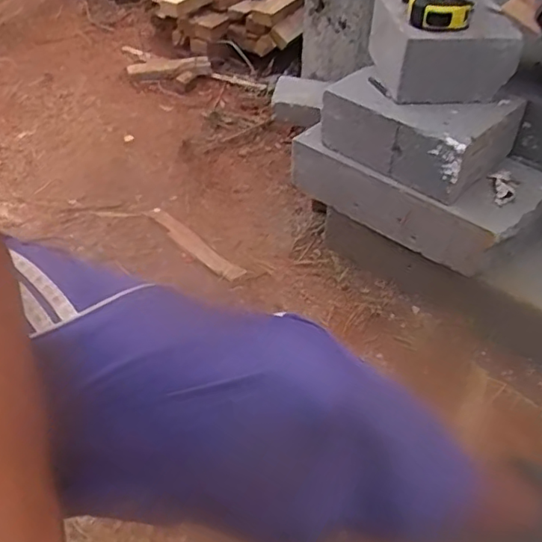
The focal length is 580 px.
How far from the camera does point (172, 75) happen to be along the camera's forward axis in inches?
65.44

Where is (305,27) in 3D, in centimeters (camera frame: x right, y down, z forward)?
(9.6, -67.9, 162.2)

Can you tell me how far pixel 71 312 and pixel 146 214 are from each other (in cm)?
89.4

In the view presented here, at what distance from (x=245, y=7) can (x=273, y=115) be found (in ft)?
1.393

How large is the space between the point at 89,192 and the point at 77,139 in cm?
22.8

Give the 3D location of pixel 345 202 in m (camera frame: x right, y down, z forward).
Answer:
(0.128, -0.117, 0.999)

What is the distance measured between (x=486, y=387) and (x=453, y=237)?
0.239 m

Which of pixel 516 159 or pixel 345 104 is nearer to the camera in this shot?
pixel 345 104

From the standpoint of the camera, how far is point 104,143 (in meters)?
1.413

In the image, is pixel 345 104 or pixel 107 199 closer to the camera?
pixel 345 104

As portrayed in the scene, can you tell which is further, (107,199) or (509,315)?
(107,199)

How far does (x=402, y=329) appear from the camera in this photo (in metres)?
0.964

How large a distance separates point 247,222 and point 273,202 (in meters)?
0.097

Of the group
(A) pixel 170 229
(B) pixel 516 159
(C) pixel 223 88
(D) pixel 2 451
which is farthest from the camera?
(C) pixel 223 88

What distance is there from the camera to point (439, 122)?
926 millimetres

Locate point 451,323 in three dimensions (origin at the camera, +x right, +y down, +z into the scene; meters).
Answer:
(0.301, 0.087, 0.966)

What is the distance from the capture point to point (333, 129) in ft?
3.182

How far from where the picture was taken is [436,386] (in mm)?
911

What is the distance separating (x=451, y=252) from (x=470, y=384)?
209mm

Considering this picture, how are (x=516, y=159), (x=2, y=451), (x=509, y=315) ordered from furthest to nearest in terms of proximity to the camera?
(x=516, y=159) → (x=509, y=315) → (x=2, y=451)

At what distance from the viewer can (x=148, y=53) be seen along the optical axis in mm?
1731

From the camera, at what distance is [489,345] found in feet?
3.100

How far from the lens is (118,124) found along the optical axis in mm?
1481
